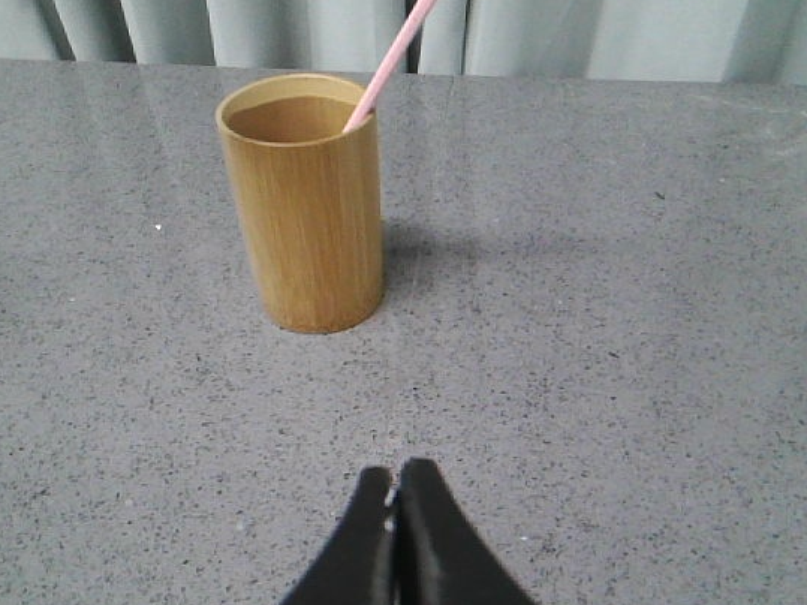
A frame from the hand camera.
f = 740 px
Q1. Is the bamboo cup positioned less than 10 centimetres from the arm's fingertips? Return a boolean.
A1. false

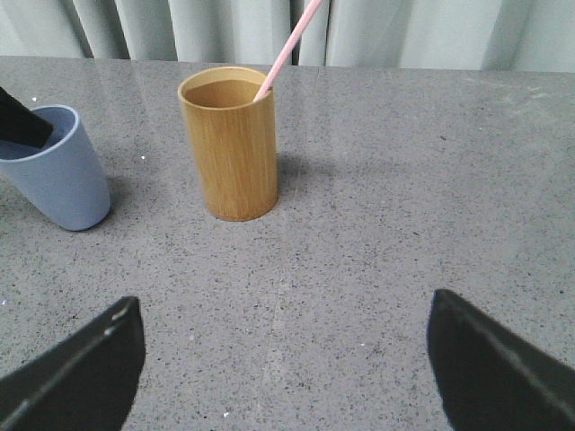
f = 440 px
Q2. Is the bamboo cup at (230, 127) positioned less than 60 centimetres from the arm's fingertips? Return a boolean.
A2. true

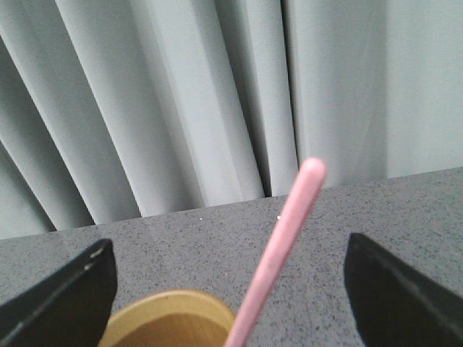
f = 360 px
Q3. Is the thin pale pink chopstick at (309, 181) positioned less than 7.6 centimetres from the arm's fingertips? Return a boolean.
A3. true

